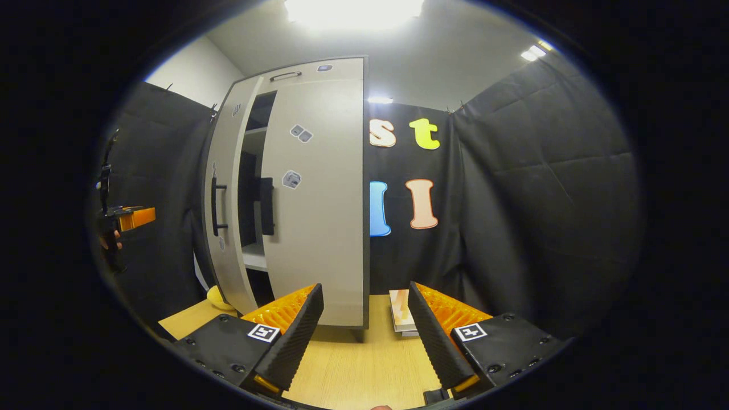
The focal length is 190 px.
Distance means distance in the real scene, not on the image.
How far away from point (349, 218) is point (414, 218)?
2.041 ft

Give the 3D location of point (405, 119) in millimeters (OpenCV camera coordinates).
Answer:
(261, -664, 1027)

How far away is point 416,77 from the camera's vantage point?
1.006m

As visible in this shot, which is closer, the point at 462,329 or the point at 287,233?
the point at 462,329

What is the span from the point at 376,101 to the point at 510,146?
2.976 ft

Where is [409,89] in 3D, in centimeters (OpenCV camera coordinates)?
(32.9, -101.8, 104.6)

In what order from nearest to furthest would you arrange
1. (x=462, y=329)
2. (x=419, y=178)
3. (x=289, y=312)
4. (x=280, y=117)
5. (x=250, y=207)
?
(x=462, y=329) < (x=289, y=312) < (x=280, y=117) < (x=250, y=207) < (x=419, y=178)

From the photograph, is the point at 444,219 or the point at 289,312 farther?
the point at 444,219

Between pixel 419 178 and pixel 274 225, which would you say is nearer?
pixel 274 225

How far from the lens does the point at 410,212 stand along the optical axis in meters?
0.950

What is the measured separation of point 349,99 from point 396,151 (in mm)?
621

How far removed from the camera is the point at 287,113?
372 millimetres

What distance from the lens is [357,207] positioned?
41.3 cm

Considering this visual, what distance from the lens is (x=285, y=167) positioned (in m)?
0.378

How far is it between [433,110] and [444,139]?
29.1 centimetres

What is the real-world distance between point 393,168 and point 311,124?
2.097 feet

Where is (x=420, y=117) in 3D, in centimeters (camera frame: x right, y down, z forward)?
(37.4, -71.3, 104.8)

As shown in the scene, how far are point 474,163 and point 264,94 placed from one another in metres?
1.099

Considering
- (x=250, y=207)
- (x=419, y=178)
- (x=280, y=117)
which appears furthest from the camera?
(x=419, y=178)

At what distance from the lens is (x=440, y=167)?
102.3 cm

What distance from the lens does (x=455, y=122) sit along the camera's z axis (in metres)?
1.032

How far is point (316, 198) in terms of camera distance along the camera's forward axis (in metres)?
0.397

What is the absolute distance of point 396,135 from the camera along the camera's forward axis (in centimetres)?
99.0
